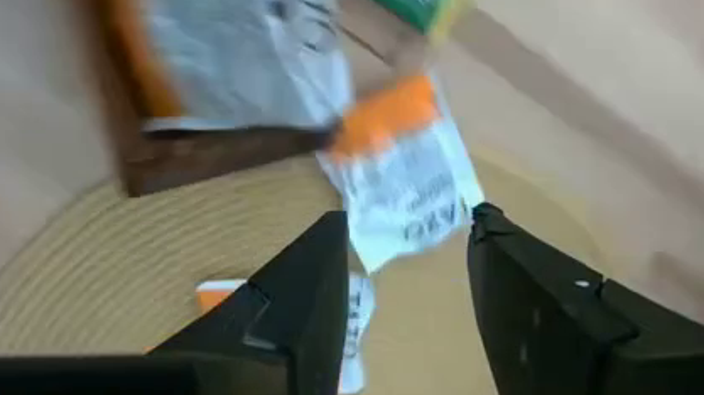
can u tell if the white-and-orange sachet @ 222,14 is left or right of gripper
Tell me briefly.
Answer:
Left for the white-and-orange sachet @ 222,14.
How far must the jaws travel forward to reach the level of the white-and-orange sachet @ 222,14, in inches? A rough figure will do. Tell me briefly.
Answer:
Still 3 inches.
